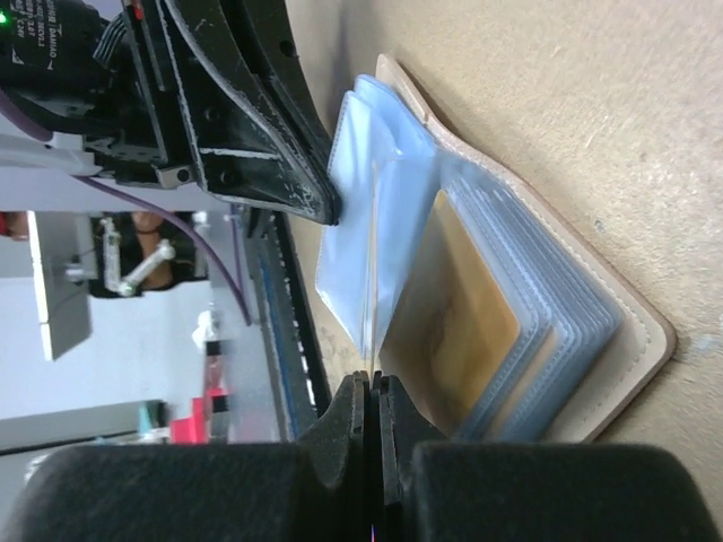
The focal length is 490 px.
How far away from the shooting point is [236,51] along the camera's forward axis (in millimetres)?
206

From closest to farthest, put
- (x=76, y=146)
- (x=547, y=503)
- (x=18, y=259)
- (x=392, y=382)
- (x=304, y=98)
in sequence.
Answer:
(x=547, y=503) → (x=392, y=382) → (x=304, y=98) → (x=76, y=146) → (x=18, y=259)

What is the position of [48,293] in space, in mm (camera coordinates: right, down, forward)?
(-833, 59, 1324)

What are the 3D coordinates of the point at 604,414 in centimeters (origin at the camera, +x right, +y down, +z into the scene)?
(5.5, 3.3, 10.8)

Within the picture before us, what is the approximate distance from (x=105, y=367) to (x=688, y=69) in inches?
138.46

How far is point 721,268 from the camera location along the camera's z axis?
0.09 meters

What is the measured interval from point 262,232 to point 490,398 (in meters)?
0.38

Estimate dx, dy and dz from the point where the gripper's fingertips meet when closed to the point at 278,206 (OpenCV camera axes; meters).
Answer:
(-0.040, -0.067, 0.076)

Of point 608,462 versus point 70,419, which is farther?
point 70,419

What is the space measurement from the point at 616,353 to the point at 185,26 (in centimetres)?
19.7

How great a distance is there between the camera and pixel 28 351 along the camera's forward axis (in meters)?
3.01

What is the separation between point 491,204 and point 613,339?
0.147ft

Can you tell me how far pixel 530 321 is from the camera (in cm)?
10.6

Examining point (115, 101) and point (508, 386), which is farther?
point (115, 101)

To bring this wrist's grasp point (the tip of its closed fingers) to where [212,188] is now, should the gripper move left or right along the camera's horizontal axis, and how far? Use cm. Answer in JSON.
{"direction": "left", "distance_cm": 7.4}

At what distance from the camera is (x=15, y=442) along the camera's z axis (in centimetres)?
287.0

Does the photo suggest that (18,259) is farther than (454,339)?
Yes

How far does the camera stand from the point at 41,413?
287.9cm

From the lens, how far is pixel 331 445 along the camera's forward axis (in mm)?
86

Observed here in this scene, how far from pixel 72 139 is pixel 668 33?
339mm

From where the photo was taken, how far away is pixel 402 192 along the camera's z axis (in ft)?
0.49

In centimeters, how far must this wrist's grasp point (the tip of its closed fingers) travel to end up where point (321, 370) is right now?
21.6

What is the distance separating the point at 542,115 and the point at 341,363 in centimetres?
19.8

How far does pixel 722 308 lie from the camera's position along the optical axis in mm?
85

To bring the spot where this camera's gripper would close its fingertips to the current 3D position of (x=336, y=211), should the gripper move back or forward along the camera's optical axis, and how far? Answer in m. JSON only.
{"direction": "forward", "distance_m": 0.053}

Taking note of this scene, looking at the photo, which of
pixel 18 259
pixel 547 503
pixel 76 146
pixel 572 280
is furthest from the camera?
pixel 18 259

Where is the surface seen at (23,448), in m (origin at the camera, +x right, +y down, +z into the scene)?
(-1.959, 1.032, 2.875)
